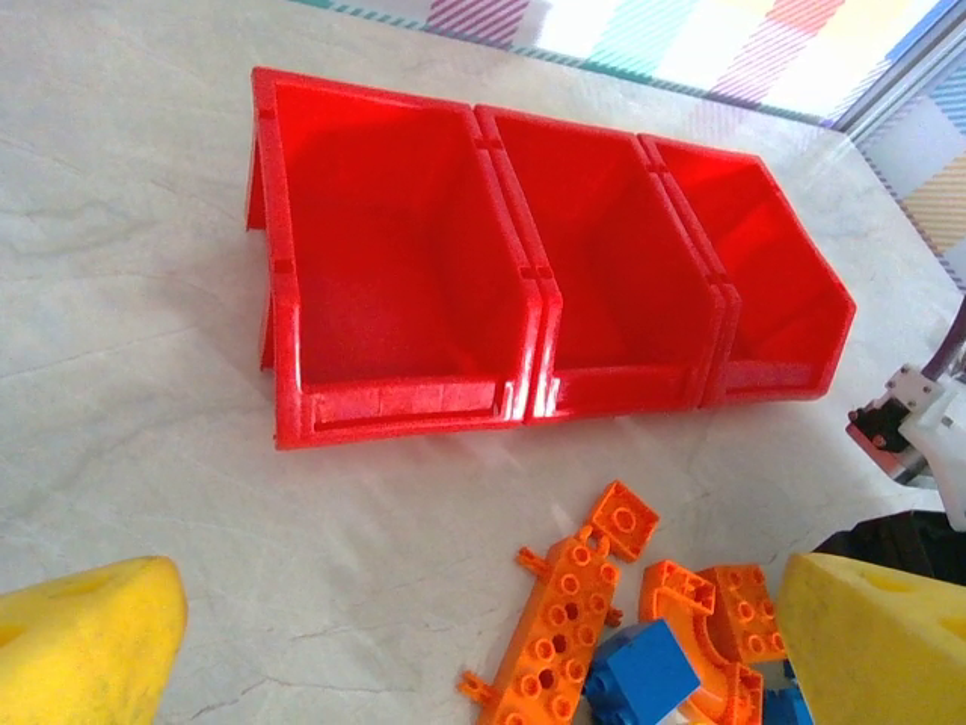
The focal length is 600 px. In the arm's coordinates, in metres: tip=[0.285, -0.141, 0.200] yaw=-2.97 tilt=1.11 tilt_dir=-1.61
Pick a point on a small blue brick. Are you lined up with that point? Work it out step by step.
Small blue brick: at (642, 675)
Where the gripper would land, going straight down: (299, 704)
Error right in the image ≈ 0.137 m
Error up in the image ≈ 0.013 m
Image right, in the arm's axes = (cos(yaw), sin(yaw)) = (cos(-2.97), sin(-2.97)) = (-0.985, -0.171)
Image up, in the arm's axes = (-sin(yaw), cos(yaw)) = (0.171, -0.985)
Move = error right · image right + error up · image up = 0.137 · (-0.985, -0.171) + 0.013 · (0.171, -0.985) = (-0.133, -0.036) m
Target = tip + move = (0.285, -0.141) + (-0.133, -0.036) = (0.152, -0.177) m
Length of the move = √((-0.133)² + (-0.036)²) = 0.138 m
Lined up (within 0.02 m)? 0.138 ≥ 0.02, so no
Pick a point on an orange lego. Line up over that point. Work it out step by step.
Orange lego: at (743, 627)
Where the gripper would land, going straight down: (299, 704)
Error right in the image ≈ 0.210 m
Error up in the image ≈ 0.039 m
Image right, in the arm's axes = (cos(yaw), sin(yaw)) = (cos(-2.97), sin(-2.97)) = (-0.985, -0.171)
Image up, in the arm's axes = (-sin(yaw), cos(yaw)) = (0.171, -0.985)
Move = error right · image right + error up · image up = 0.210 · (-0.985, -0.171) + 0.039 · (0.171, -0.985) = (-0.200, -0.074) m
Target = tip + move = (0.285, -0.141) + (-0.200, -0.074) = (0.085, -0.215) m
Length of the move = √((-0.200)² + (-0.074)²) = 0.213 m
Lined up before the move (within 0.02 m)? 0.213 ≥ 0.02, so no
